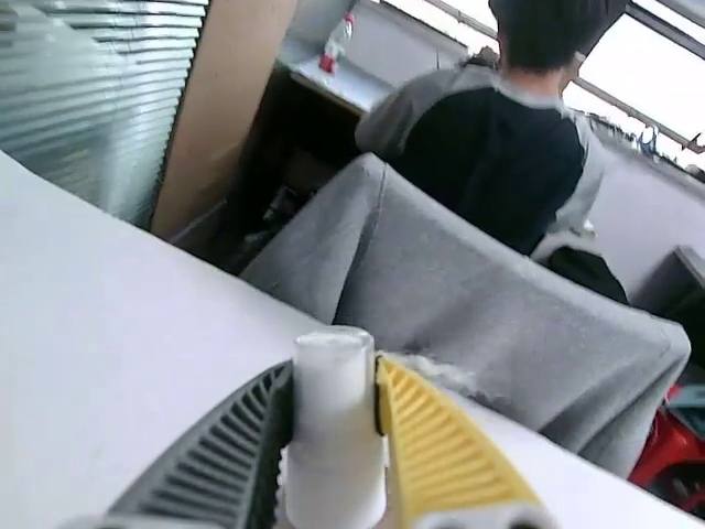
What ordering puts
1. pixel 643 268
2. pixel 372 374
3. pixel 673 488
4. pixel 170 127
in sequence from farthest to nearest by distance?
pixel 643 268, pixel 673 488, pixel 170 127, pixel 372 374

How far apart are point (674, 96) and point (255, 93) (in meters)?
1.388

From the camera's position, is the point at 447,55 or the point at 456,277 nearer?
the point at 456,277

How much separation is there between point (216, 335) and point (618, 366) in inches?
17.27

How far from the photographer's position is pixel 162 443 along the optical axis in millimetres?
384

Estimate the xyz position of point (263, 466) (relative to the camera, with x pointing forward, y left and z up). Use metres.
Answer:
(0.092, 0.017, -0.037)

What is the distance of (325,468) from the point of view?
122 mm

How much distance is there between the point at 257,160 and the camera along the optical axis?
1.453 meters

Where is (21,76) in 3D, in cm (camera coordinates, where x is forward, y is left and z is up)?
(56.2, 37.7, 21.4)

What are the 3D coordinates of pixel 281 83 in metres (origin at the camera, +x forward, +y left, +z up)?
(1.303, 0.191, 0.476)

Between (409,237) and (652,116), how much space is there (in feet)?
5.125

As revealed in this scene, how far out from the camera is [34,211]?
0.507m

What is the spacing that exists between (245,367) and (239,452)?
15.87 inches

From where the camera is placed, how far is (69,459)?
1.128ft

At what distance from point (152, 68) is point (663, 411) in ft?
4.697

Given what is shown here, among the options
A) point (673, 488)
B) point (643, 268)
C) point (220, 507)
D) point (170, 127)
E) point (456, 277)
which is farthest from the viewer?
point (643, 268)

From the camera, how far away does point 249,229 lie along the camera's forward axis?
5.753 feet

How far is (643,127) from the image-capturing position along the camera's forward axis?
5.530 feet

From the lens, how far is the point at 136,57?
71.5 cm

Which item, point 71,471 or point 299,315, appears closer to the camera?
point 71,471

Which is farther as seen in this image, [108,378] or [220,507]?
[108,378]

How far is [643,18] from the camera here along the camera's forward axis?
156.4 cm

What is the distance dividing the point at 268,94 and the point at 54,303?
0.944 meters
